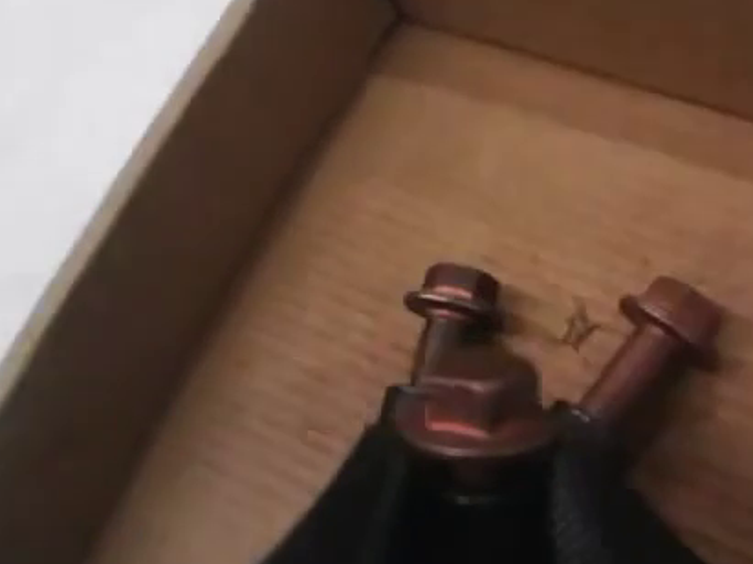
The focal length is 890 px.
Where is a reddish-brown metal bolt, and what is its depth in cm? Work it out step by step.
Location: (673, 315)
Edges: (635, 404), (683, 285)
Size in the image = √((683 - 635)² + (404 - 285)²) = 128 px
Physical size ≈ 2.5 cm
Depth = focal length · physical size / size in the image = 890 · 2.5 / 128 = 17.4 cm
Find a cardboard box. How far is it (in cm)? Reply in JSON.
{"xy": [579, 110], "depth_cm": 20.7}
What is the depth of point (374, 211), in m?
0.208
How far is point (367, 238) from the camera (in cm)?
20.6
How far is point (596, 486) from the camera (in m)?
0.097
